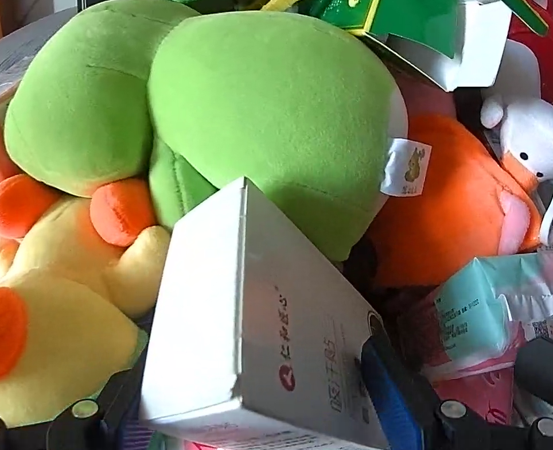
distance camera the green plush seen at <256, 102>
4.9 in.
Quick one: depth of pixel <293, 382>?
3.1 in.
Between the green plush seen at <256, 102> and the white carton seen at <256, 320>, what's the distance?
3.2 in.
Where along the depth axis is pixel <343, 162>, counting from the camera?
5.1 in.
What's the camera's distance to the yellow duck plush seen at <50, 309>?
4.7 in.
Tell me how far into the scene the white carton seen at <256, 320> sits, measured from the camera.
3.1 in.
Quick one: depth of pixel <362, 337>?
4.9 in.
